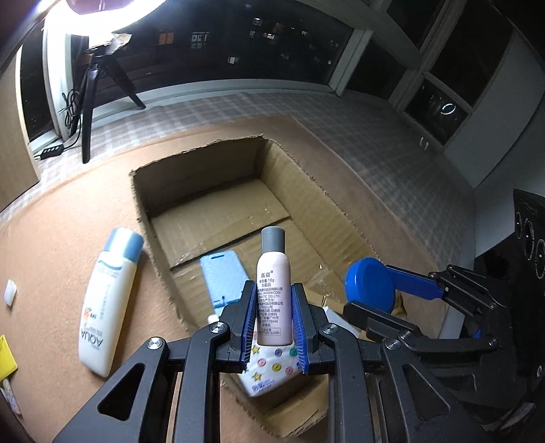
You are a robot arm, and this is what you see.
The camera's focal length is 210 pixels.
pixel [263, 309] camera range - 11 centimeters.
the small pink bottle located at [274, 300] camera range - 11 centimeters.
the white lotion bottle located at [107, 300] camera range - 14 centimeters.
